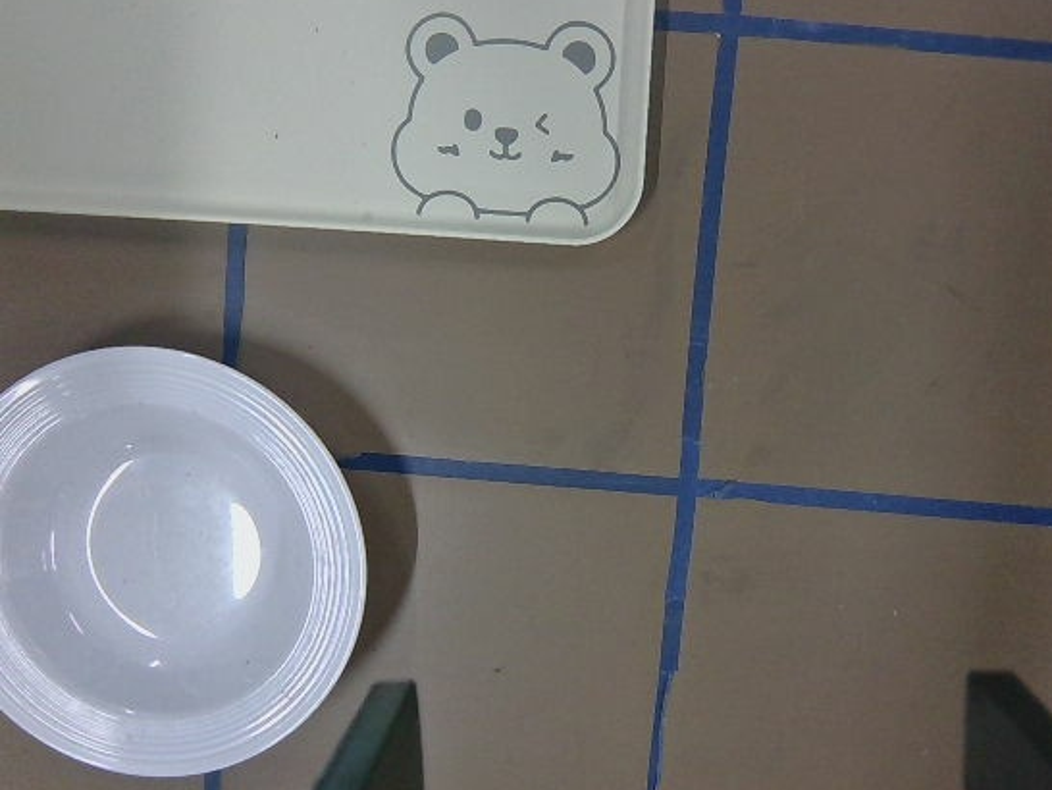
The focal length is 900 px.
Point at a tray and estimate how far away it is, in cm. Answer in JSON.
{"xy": [289, 47], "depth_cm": 44.9}
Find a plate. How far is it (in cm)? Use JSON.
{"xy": [174, 586], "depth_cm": 47.5}
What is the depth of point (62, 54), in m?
0.450
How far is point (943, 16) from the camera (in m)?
0.449
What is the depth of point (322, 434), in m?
0.473
